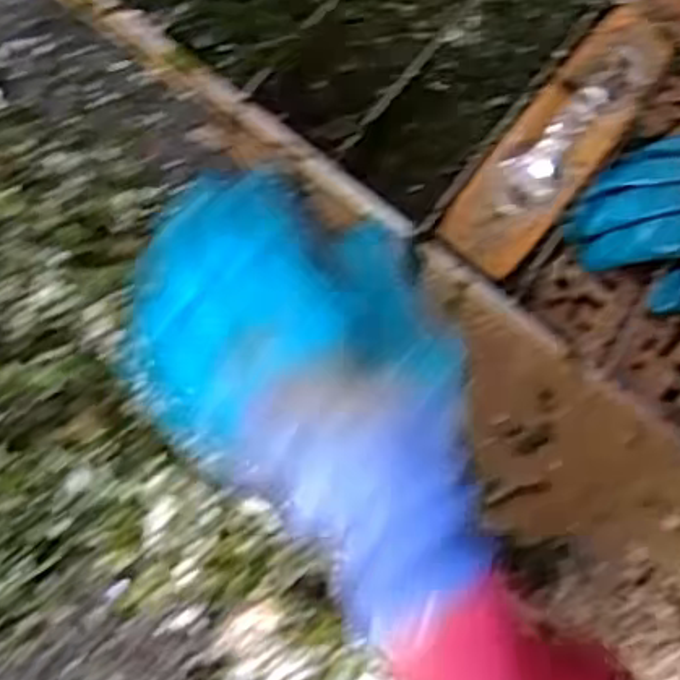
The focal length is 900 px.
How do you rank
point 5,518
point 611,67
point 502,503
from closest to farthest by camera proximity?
point 5,518
point 502,503
point 611,67

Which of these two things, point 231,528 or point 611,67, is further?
point 611,67

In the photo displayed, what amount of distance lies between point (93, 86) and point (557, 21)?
0.967 feet

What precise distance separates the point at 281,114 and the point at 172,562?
0.807ft

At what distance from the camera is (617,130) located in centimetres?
53.7

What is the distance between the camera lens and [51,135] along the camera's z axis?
0.47 metres

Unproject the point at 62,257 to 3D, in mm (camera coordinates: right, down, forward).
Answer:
(-136, -42, 440)

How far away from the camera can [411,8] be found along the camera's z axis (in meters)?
0.54

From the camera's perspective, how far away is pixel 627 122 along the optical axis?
540mm

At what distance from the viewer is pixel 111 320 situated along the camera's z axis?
43.8cm

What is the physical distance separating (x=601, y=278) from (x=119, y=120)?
29.5 cm

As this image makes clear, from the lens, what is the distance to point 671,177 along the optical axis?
0.52m

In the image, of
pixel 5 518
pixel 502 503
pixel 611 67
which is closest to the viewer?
pixel 5 518

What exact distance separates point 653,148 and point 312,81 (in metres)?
0.21

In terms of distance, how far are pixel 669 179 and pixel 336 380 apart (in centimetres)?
29.6

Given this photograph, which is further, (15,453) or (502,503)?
(502,503)

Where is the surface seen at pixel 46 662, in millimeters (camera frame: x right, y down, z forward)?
(-127, 137, 407)

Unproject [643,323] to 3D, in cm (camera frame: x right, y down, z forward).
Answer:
(18.0, -1.1, 53.6)

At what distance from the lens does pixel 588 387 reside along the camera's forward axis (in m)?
0.48

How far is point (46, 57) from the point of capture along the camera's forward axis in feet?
1.59

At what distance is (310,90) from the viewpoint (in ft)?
1.68

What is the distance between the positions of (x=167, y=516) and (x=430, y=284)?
17.7 cm

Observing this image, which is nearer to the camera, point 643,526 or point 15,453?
point 15,453
